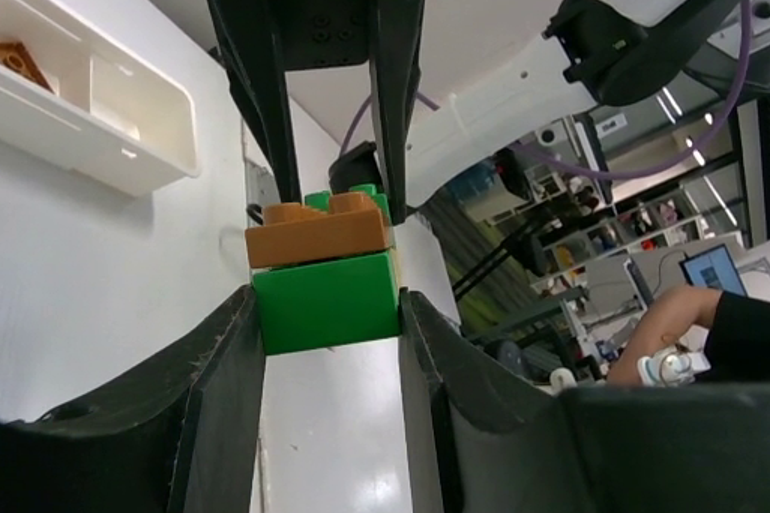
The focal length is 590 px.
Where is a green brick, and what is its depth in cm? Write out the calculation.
Pixel: (320, 305)
Endpoints: (321, 263), (334, 345)
Apparent size = √((334 − 321)² + (345 − 263)²) = 83 px
Actual size ≈ 1.9 cm
Depth = focal length × actual size / apparent size = 590 × 1.9 / 83 = 13.5 cm
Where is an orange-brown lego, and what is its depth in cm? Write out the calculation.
Pixel: (297, 234)
Endpoints: (247, 242), (383, 218)
Apparent size = √((383 − 247)² + (242 − 218)²) = 138 px
Actual size ≈ 3.2 cm
Depth = focal length × actual size / apparent size = 590 × 3.2 / 138 = 13.7 cm
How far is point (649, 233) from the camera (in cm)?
488.8
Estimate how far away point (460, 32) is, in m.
0.822
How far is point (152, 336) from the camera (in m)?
0.440
